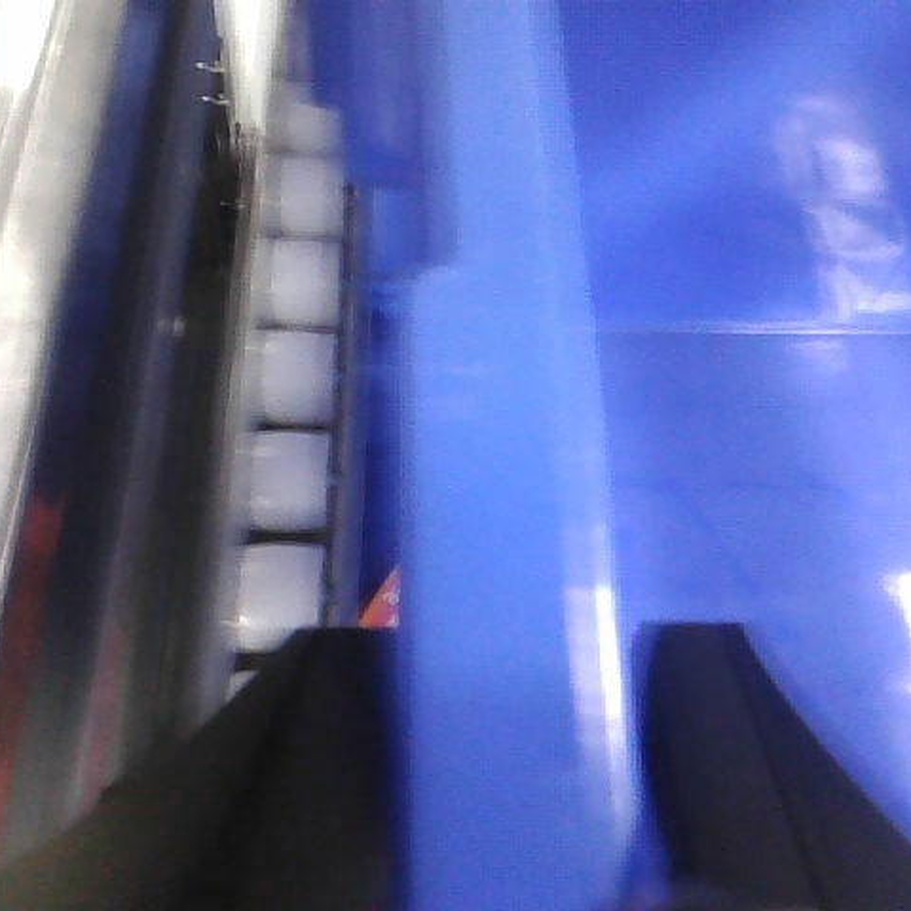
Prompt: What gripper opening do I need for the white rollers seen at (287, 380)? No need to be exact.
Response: 3 cm

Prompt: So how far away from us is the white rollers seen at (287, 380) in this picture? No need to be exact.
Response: 32 cm

